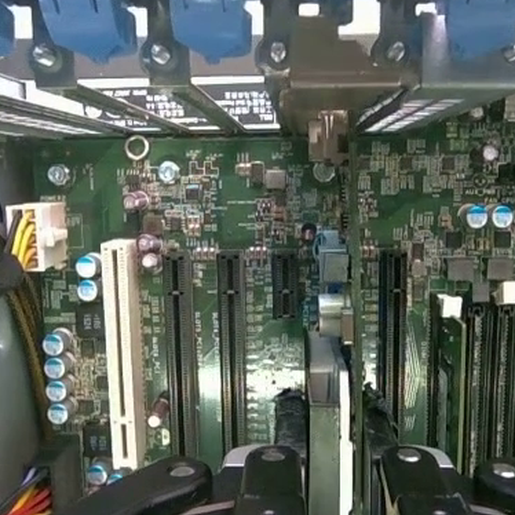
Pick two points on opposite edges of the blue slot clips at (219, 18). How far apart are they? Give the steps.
Real span ~ 1.2 cm
Edges: (171, 20), (251, 17)
Span in the image = sqrt((251 - 171)**2 + (20 - 17)**2) = 80 px
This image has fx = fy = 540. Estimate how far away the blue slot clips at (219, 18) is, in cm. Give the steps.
Distance from the camera = focal length * real span / span in the image = 540 * 1.2 / 80 = 8.1 cm
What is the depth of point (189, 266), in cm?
20.5
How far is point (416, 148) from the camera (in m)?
0.203
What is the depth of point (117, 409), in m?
0.201
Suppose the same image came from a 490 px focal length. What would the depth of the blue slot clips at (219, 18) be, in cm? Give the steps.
Distance from the camera = focal length * real span / span in the image = 490 * 1.2 / 80 = 7.3 cm
